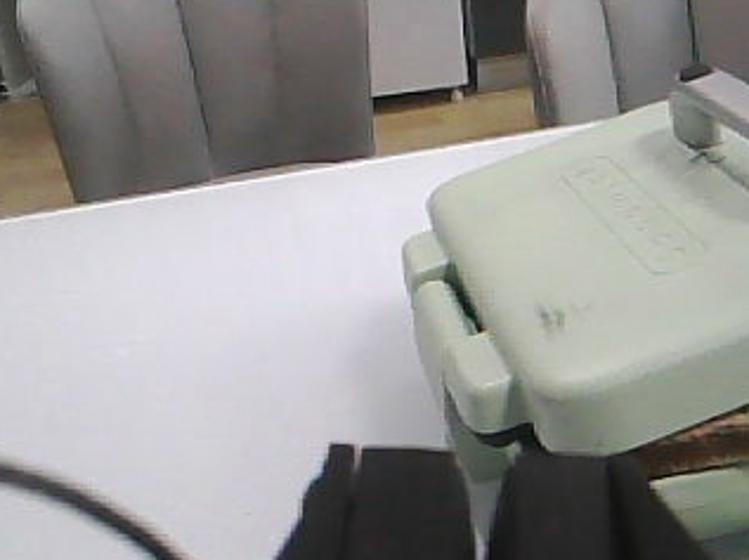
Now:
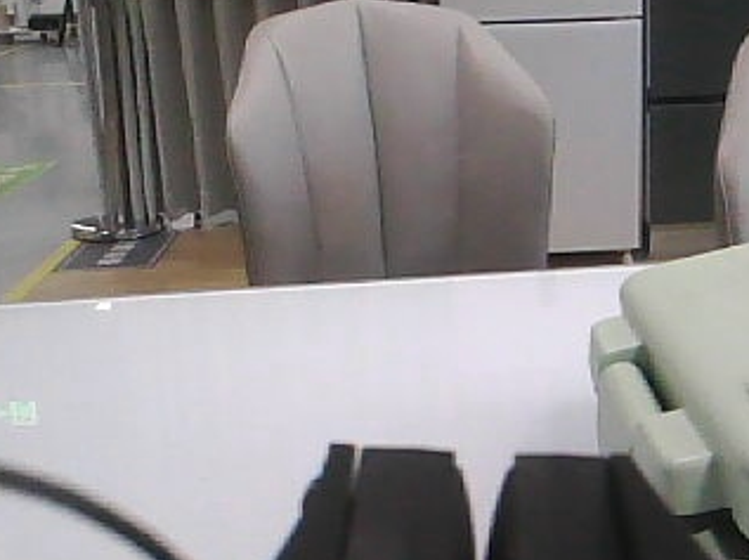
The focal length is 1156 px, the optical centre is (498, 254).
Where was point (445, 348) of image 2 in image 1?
[271, 256]
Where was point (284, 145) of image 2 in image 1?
[83, 27]
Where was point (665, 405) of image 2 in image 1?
[473, 323]
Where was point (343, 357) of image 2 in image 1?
[171, 277]
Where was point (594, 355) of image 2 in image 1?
[407, 275]
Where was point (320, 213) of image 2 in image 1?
[131, 94]
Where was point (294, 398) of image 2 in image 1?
[125, 327]
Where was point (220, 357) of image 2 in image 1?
[45, 290]
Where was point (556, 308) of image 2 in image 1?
[377, 201]
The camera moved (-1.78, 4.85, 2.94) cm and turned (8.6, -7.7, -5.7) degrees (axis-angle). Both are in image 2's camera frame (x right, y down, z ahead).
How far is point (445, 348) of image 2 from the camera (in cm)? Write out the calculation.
Same point in image 1: (271, 256)
Lens distortion: small
Corrected for the turn = (271, 256) rotated by (-8.6, 7.7, 5.7) degrees = (420, 414)
Disparity in y = 414 - 348 = 66 px
Pixels from centre = 414 - 254 = 160 px
Depth = (focal length · move down - pixels from centre · move ahead) / disparity = (1156 · 4.85 - 160 · 2.94) / 66 = (5606.6 - 470.4) / 66 = 5136.2 / 66 = 77.8 cm
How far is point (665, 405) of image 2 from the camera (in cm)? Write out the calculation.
Same point in image 1: (473, 323)
Lens distortion: small
Corrected for the turn = (473, 323) rotated by (-8.6, 7.7, 5.7) degrees = (614, 506)
Disparity in y = 506 - 405 = 101 px
Pixels from centre = 506 - 254 = 252 px
Depth = (focal length · move down - pixels from centre · move ahead) / disparity = (1156 · 4.85 - 252 · 2.94) / 101 = (5606.6 - 740.88) / 101 = 4865.72 / 101 = 48.2 cm
